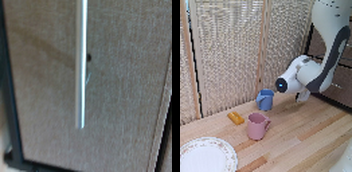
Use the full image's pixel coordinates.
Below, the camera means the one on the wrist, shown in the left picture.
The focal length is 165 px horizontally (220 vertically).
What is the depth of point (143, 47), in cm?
16.7
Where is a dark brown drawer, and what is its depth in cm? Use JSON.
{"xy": [128, 88], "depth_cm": 18.3}
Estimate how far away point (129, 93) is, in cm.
18.5
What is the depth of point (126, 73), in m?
0.178
